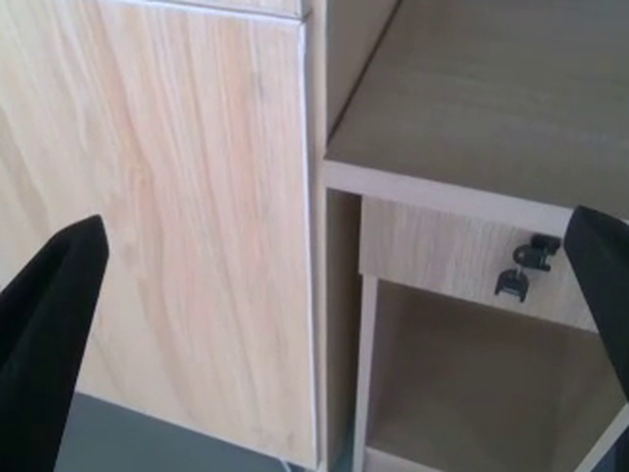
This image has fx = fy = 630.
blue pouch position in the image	not in this picture
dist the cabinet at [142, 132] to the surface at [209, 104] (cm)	7.6
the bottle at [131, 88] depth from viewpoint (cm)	bottle not visible
